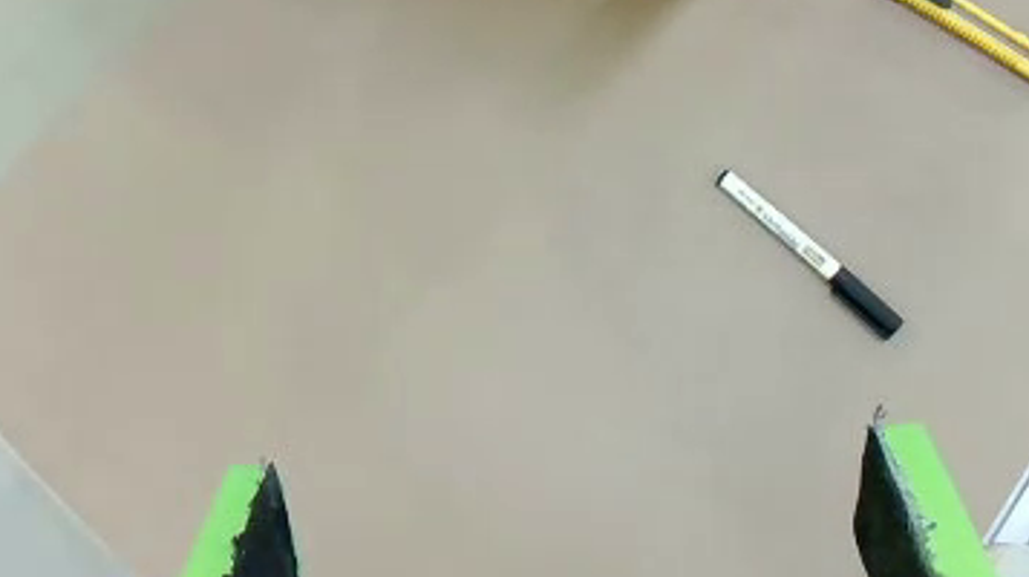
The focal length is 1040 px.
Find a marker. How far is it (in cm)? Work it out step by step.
Location: (791, 235)
Edges: (724, 171), (894, 331)
Span in the image = sqrt((894 - 724)^2 + (331 - 171)^2) = 233 px
True span: about 13.7 cm
Distance from the camera = focal length * true span / span in the image = 1040 * 13.7 / 233 = 61.2 cm
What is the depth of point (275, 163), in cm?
60.7
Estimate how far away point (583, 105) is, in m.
0.617
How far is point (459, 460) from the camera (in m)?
0.554
